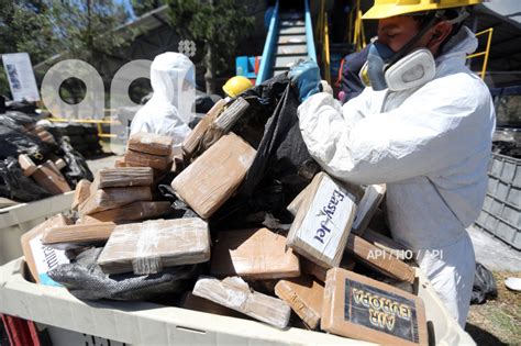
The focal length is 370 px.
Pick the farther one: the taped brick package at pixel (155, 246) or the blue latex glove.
The blue latex glove
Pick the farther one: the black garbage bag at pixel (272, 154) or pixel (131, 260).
The black garbage bag at pixel (272, 154)
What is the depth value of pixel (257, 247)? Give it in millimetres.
~809 millimeters
